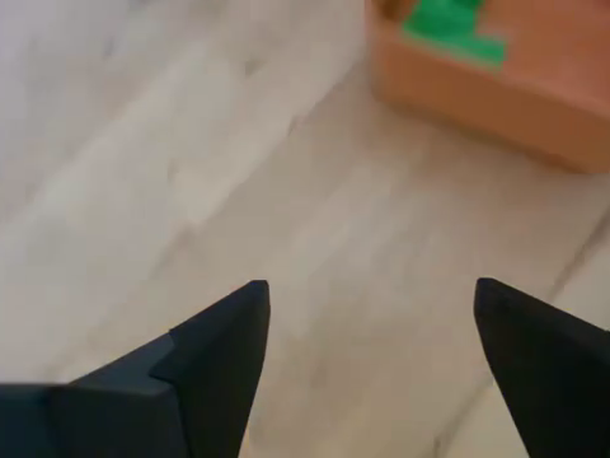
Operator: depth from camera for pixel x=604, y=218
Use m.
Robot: 0.248 metres or so.
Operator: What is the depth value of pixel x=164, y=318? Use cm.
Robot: Looks like 25.0 centimetres.
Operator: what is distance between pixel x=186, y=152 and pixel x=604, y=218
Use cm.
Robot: Around 27.1 centimetres, point to point.
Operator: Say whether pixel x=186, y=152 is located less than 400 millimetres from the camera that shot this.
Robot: yes
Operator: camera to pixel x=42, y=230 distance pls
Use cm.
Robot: About 26.4 centimetres from the camera.
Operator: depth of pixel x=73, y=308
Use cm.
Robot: It's 25.3 centimetres away.
